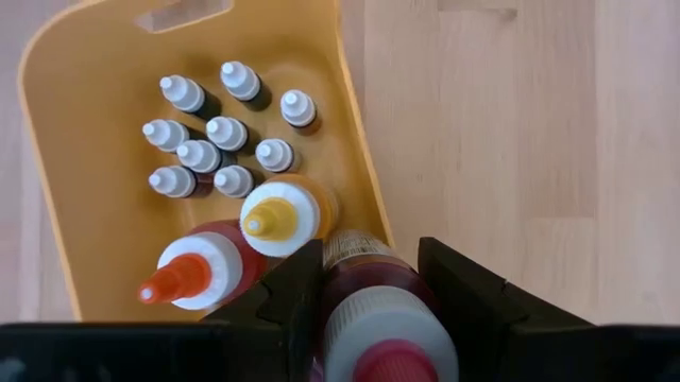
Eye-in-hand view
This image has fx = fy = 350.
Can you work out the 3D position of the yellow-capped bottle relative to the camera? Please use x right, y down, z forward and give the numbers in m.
[-0.020, 0.006, 0.126]
